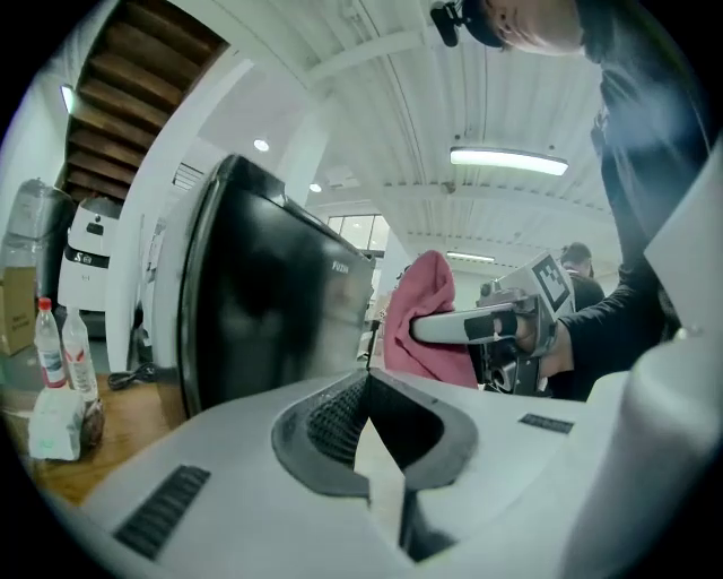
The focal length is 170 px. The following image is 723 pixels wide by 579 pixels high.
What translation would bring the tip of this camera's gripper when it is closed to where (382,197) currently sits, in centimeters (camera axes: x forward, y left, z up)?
(250.3, -26.0, 148.2)

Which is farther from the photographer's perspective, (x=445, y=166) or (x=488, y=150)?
(x=445, y=166)

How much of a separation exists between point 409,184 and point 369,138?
0.980 metres

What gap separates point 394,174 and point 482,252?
119.33 inches

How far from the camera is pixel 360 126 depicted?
4.983 ft

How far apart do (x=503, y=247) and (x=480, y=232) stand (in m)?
0.874

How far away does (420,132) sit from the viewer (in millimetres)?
1450

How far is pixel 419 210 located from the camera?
10.156 ft

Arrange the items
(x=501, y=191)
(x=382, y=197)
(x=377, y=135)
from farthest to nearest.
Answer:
(x=382, y=197) → (x=501, y=191) → (x=377, y=135)

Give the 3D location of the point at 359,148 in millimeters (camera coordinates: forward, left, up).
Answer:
(1745, 76, 1643)

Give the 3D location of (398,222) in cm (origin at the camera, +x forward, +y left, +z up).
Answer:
(351.0, -69.0, 133.7)

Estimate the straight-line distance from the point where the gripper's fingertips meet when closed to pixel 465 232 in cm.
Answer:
414.3

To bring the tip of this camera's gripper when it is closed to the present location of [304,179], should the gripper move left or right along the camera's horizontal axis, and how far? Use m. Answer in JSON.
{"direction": "left", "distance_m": 0.493}

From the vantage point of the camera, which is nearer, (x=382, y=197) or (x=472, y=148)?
(x=472, y=148)

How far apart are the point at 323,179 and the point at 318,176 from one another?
229 mm

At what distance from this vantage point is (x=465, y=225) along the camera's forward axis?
3133 millimetres

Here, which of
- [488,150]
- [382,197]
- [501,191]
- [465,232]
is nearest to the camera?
[488,150]

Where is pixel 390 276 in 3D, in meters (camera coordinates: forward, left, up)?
(6.005, -0.863, 0.284)

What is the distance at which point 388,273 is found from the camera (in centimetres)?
605.4

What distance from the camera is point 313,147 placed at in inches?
45.74

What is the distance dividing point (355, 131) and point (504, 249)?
402.1 cm

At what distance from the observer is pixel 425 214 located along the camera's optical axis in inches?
124.88

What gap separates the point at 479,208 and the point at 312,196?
248.97 inches

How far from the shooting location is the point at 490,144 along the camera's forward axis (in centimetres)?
126.9

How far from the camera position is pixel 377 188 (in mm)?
2416
